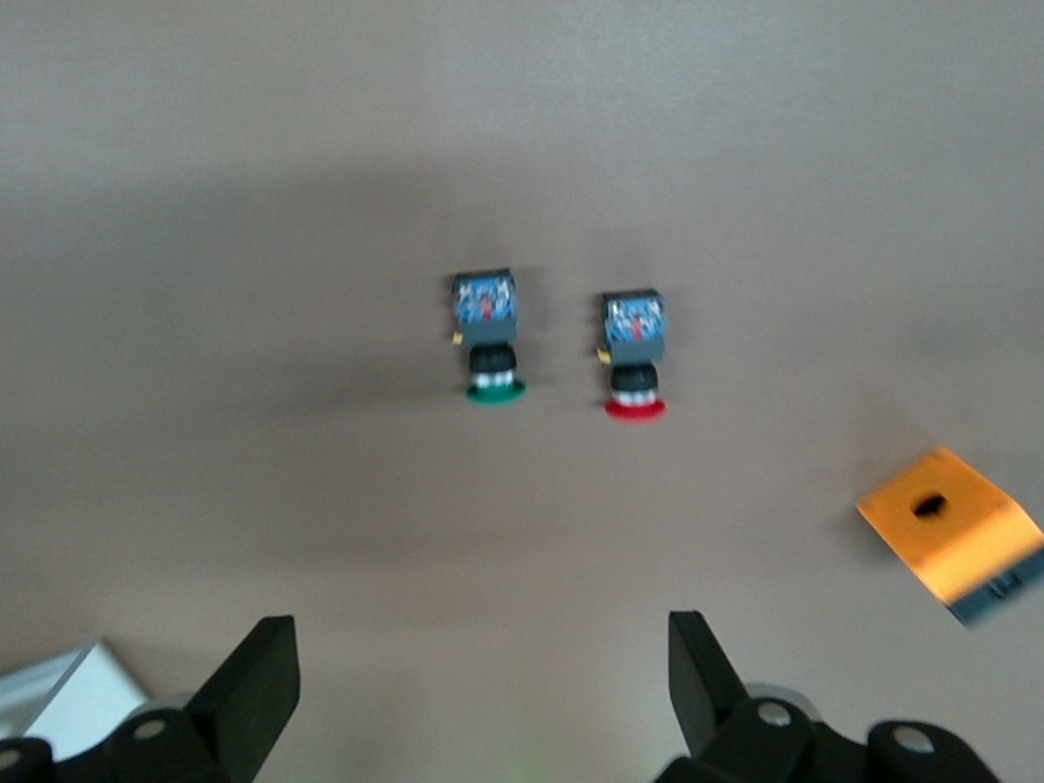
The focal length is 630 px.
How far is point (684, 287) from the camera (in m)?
0.39
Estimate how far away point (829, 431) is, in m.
0.43
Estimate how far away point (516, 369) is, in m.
0.41
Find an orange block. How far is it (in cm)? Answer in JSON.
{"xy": [953, 534], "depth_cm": 38.6}
